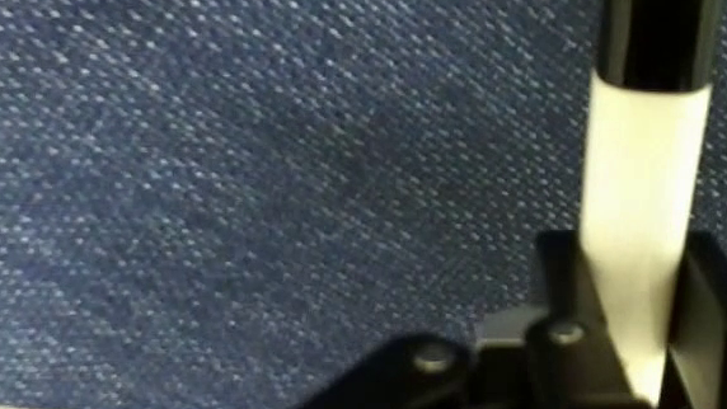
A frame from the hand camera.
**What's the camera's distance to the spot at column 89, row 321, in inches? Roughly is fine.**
11 inches

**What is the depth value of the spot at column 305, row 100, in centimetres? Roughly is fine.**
24 centimetres

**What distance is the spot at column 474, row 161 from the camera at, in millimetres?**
251 millimetres

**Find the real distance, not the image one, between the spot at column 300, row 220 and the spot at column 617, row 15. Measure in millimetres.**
143 millimetres

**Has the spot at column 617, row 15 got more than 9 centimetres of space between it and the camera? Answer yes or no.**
yes

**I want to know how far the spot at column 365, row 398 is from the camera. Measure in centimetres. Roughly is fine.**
11 centimetres

